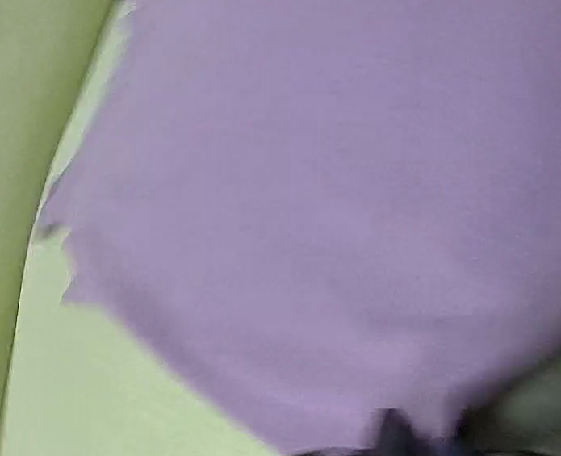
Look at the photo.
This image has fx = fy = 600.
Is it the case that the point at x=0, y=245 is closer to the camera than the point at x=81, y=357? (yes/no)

No

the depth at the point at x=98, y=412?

31.4 centimeters

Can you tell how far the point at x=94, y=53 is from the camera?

63.8 centimeters

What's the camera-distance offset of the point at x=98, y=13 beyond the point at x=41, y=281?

13.6 centimeters

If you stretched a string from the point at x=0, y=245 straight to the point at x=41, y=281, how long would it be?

12.5 centimeters

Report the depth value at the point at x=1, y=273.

60.5 centimeters

